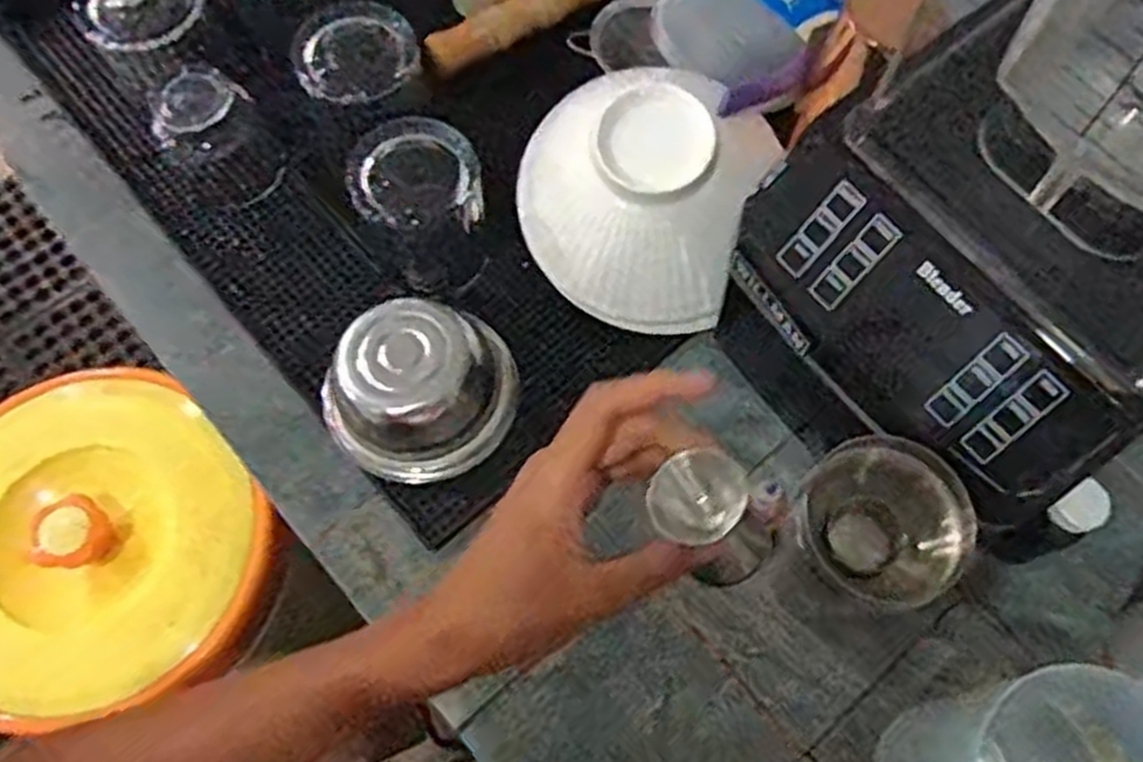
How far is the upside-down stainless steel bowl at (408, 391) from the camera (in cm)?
56.6
